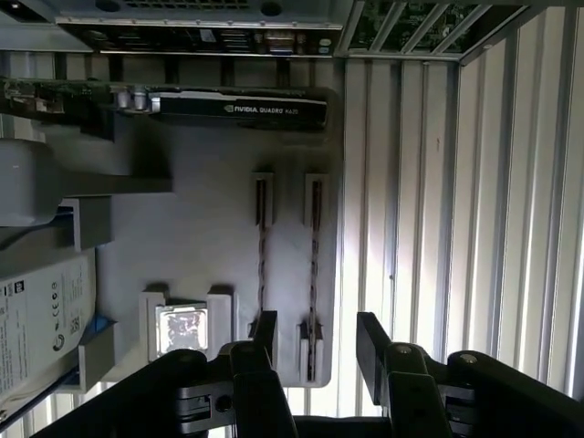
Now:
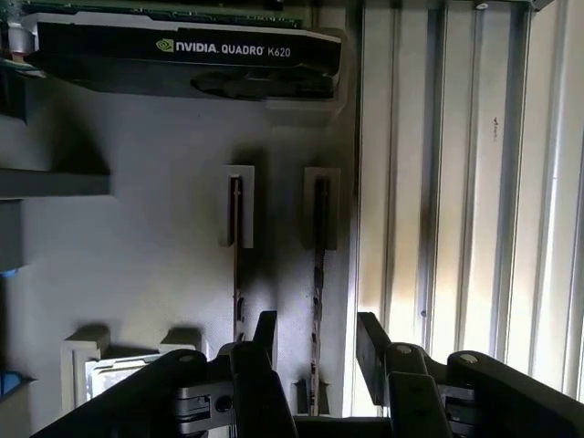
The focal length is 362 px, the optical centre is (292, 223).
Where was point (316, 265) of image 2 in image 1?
[313, 238]
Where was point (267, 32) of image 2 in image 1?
[285, 101]
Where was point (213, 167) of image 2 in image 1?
[242, 172]
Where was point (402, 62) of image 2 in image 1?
[373, 99]
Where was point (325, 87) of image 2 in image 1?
[318, 126]
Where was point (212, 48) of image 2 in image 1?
[254, 110]
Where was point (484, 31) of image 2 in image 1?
[429, 77]
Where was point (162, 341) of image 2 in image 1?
[208, 292]
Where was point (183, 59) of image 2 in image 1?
[238, 115]
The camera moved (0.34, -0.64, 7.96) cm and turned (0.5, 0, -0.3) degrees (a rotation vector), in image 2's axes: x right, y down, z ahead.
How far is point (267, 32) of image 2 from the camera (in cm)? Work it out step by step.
In image 1: (285, 101)
Lens distortion: small
Corrected for the turn = (285, 101) rotated by (-0.5, 0, 0.3) degrees = (286, 104)
Disparity in y = 104 - 32 = 72 px
Pixels from centre = 104 - 223 = -119 px
Depth = (focal length * move down - pixels from centre * move ahead) / disparity = (362 * (-0.64) - (-119) * 7.96) / 72 = (-231.68 - (-947.24)) / 72 = 715.56 / 72 = 9.9 cm
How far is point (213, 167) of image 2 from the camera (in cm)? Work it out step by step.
In image 1: (242, 172)
Lens distortion: small
Corrected for the turn = (242, 172) rotated by (-0.5, 0, 0.3) degrees = (242, 175)
Disparity in x = 242 - 213 = 29 px
Pixels from centre = 242 - 292 = -50 px
Depth = (focal length * move right - pixels from centre * move ahead) / disparity = (362 * 0.34 - (-50) * 7.96) / 29 = (123.08 - (-398)) / 29 = 521.08 / 29 = 18.0 cm
